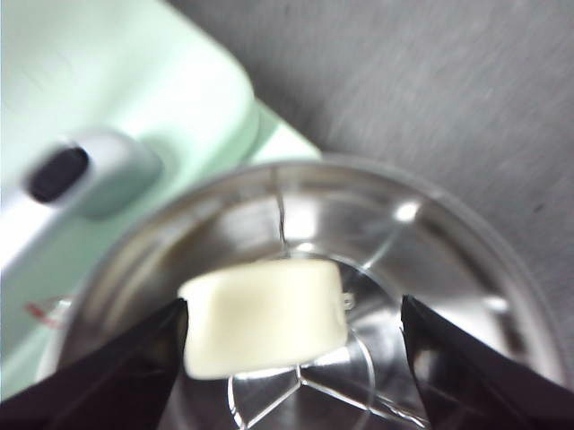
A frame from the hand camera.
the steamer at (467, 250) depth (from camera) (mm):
126
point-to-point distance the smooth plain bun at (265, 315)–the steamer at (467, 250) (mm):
67
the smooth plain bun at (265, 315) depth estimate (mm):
131
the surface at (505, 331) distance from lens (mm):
124
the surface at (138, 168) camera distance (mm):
161
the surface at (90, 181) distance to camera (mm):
140
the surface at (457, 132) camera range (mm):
286
